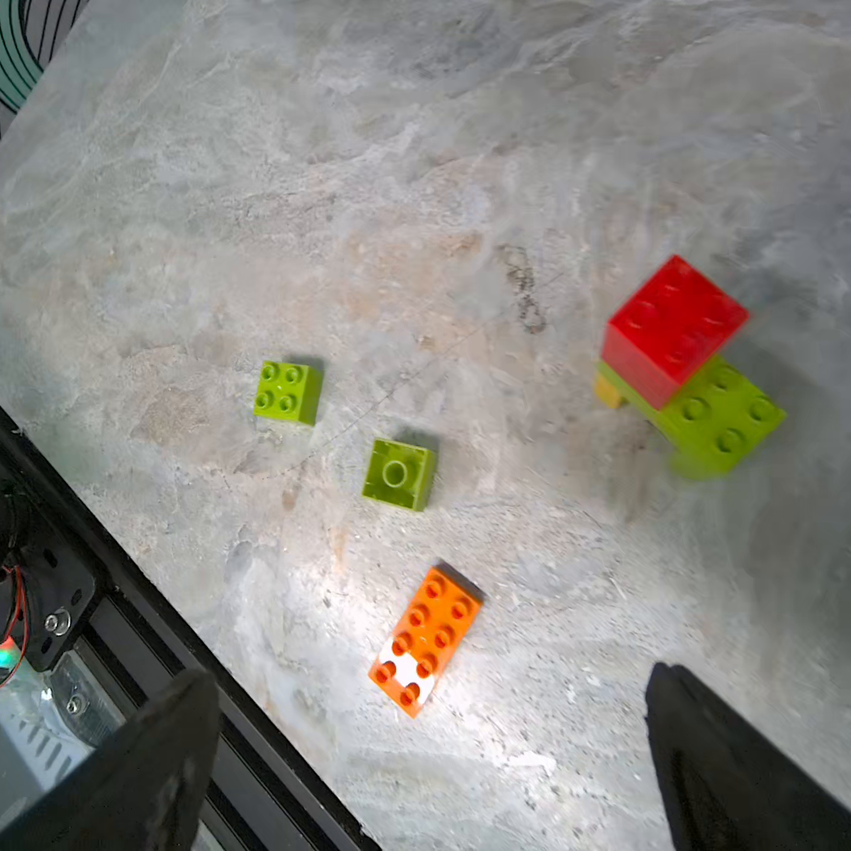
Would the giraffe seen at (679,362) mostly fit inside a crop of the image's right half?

yes

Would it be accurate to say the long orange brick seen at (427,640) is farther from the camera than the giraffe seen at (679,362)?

yes

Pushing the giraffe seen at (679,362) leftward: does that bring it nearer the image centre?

yes

